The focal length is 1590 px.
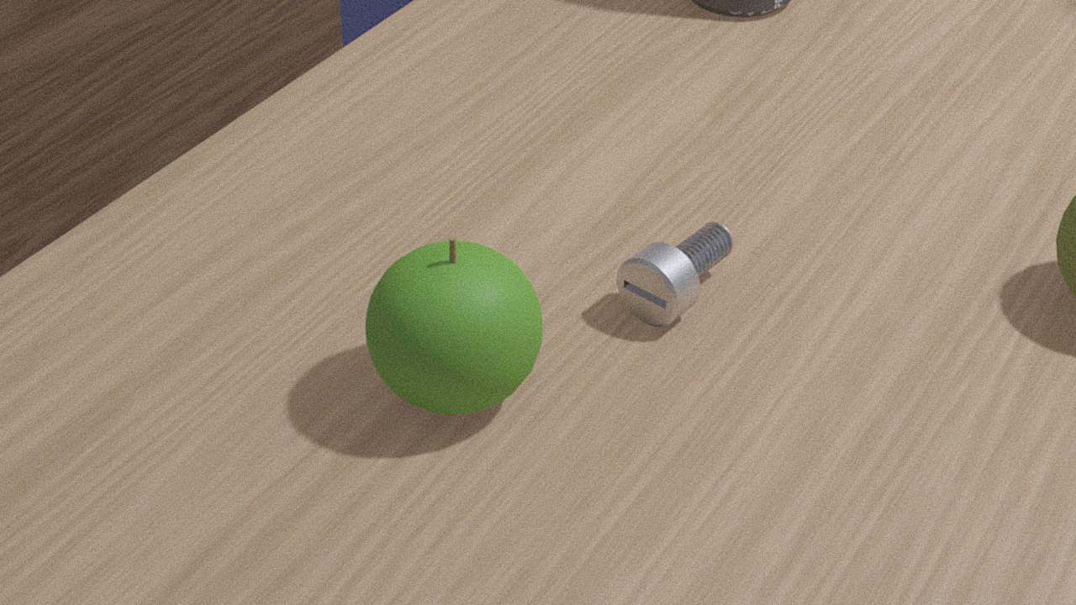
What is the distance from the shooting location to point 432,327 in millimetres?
550

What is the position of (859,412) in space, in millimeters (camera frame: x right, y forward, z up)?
(120, 593, -41)

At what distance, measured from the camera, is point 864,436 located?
1.911ft

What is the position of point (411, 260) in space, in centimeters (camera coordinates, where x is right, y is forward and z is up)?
(-4.5, 56.7, 1.5)

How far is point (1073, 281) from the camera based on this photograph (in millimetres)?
626

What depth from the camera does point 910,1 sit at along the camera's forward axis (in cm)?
85.3

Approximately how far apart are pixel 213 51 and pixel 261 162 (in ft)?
1.707

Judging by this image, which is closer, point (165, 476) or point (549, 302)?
point (165, 476)

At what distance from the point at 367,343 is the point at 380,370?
0.012 m

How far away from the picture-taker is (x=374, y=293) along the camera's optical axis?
0.572 metres

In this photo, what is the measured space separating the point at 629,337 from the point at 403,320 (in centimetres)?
11.0

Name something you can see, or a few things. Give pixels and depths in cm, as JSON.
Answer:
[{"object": "bolt", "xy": [671, 274], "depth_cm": 61.3}]

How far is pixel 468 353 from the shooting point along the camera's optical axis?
0.551 m

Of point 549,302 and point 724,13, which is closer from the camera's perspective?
point 549,302

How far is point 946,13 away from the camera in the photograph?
84.3 centimetres

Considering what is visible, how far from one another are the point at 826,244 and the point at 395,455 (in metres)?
0.219

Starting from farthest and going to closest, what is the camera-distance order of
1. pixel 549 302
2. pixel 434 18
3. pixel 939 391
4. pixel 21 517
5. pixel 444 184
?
pixel 434 18, pixel 444 184, pixel 549 302, pixel 939 391, pixel 21 517

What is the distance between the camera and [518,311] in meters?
0.560
